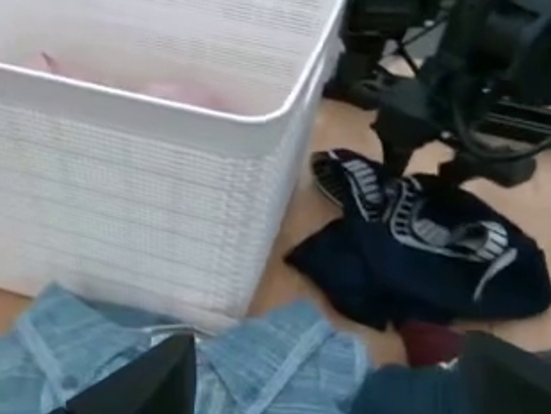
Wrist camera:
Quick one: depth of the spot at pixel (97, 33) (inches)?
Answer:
~23.3 inches
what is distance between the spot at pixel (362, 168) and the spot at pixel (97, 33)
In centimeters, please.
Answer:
~29.9 centimeters
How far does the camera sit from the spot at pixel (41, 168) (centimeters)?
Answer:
~35.0 centimeters
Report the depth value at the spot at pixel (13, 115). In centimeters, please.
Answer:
~32.6 centimeters
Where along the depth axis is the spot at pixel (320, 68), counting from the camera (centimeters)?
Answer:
~42.9 centimeters
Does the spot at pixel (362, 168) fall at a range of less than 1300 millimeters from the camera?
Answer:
yes
